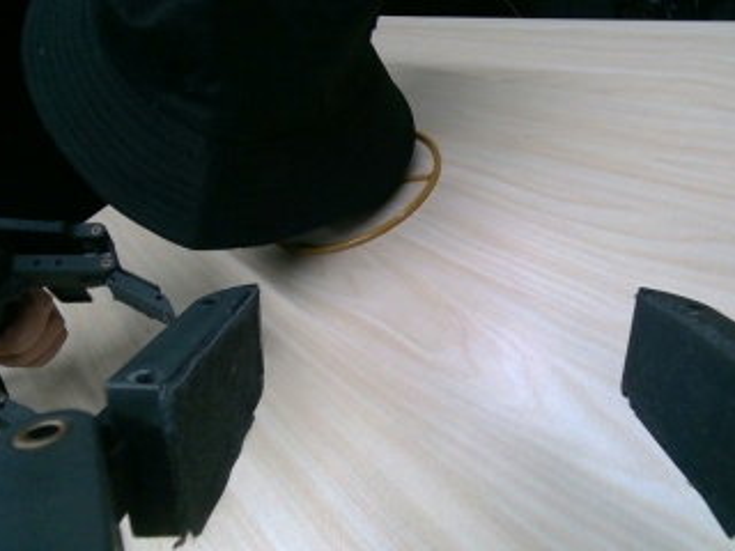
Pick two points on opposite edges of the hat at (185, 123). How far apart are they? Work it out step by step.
Actual size ~ 24.8 cm
Edge pixels: (47, 123), (412, 123)
Size in the image = 412 - 47 = 365 px
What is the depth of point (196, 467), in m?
0.070
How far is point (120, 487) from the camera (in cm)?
6.4
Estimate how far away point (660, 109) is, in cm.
35.4
